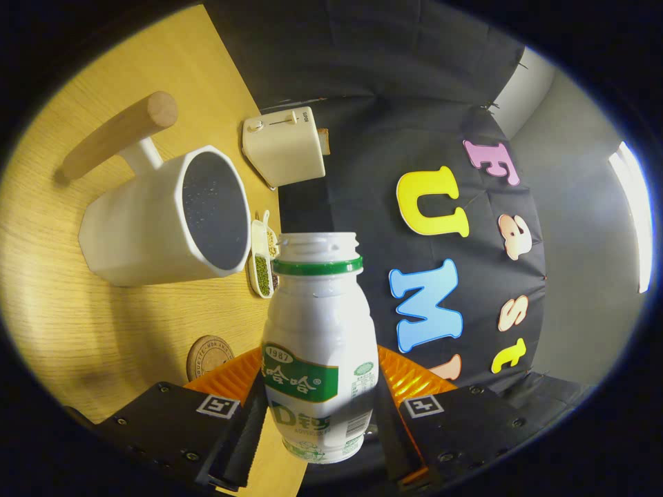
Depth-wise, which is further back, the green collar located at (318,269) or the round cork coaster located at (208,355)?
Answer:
Of the green collar located at (318,269) and the round cork coaster located at (208,355), the one farther from the camera is the round cork coaster.
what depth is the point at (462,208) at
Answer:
From the lens, the point at (462,208) is about 737 mm away.
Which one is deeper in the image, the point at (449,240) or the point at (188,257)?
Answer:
From the camera's viewpoint, the farther of the point at (188,257) and the point at (449,240) is the point at (449,240).
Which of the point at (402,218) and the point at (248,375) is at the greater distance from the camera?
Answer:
Looking at the point at (402,218) and the point at (248,375), the one further back is the point at (402,218).
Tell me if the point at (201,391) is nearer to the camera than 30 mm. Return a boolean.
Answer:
False
